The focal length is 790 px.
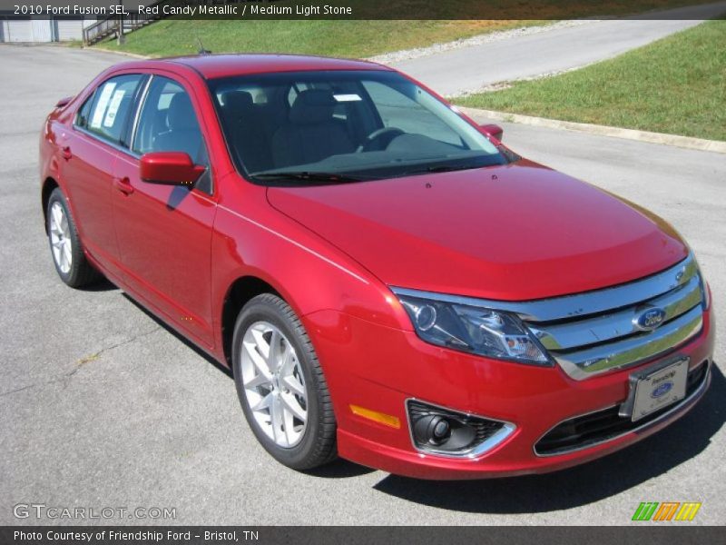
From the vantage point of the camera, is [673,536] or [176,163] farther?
[176,163]

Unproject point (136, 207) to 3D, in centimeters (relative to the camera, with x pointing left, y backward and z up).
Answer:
(125, -437, 36)

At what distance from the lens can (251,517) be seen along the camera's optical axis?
3.13 meters

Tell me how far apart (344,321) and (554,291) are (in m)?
0.78

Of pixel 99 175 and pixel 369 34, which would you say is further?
pixel 369 34

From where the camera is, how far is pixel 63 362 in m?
4.60

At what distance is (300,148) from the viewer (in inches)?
157

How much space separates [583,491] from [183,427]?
1.87 metres

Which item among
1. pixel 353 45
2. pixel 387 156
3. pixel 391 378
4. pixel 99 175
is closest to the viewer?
pixel 391 378

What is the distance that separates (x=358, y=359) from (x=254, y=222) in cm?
88

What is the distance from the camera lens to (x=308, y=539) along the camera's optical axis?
3000mm

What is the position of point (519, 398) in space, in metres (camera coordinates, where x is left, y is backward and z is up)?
(-0.55, -2.76, -0.44)

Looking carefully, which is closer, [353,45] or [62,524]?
[62,524]

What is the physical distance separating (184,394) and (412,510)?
1556mm

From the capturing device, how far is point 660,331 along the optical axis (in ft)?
10.0

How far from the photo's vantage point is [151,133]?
4488mm

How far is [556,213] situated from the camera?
11.4 ft

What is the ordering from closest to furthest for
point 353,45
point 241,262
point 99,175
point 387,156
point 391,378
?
point 391,378, point 241,262, point 387,156, point 99,175, point 353,45

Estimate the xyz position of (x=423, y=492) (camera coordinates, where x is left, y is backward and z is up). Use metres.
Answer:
(-0.25, -3.27, -0.91)

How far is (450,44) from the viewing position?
28703 mm

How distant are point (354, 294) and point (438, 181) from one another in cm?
107

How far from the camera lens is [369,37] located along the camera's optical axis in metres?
31.3

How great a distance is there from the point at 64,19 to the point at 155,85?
58.0 meters
